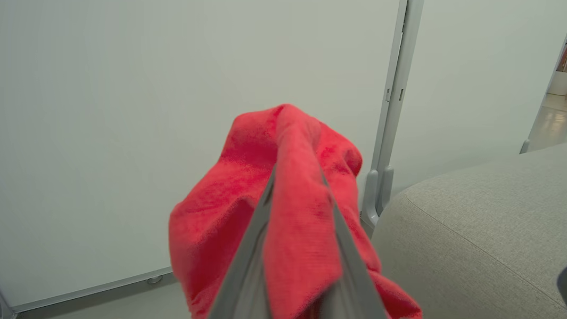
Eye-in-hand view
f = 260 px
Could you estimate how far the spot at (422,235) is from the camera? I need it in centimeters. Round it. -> It's about 47 centimeters away.
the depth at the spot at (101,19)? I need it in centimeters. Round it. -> Depth: 40 centimeters.
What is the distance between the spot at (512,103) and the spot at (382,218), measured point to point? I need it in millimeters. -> Roughly 898 millimeters.
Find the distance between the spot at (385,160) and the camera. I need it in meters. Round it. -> Close to 0.83 meters.
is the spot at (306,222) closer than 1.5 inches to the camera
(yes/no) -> no
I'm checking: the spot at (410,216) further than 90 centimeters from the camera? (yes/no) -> no
